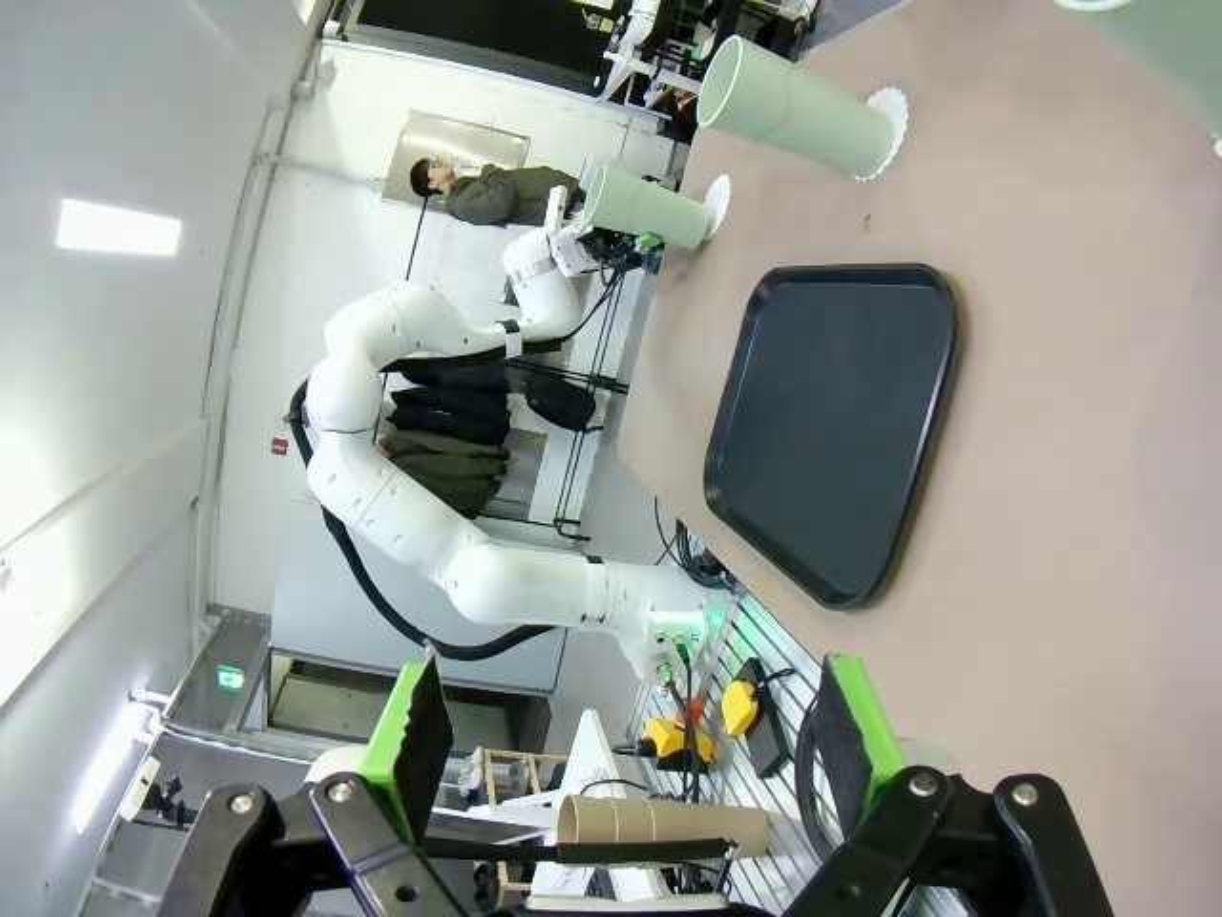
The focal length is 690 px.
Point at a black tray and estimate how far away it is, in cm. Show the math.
Location: (846, 348)
Edge pixels: (784, 570), (870, 265)
Apparent size = sqrt((870 - 784)^2 + (570 - 265)^2) = 317 px
Real size: about 26.4 cm
Depth = focal length * real size / apparent size = 690 * 26.4 / 317 = 57.5 cm
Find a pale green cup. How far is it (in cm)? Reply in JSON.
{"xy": [757, 96], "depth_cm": 47.9}
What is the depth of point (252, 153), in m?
3.430
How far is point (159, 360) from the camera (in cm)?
297.6
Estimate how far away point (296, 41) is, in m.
3.390
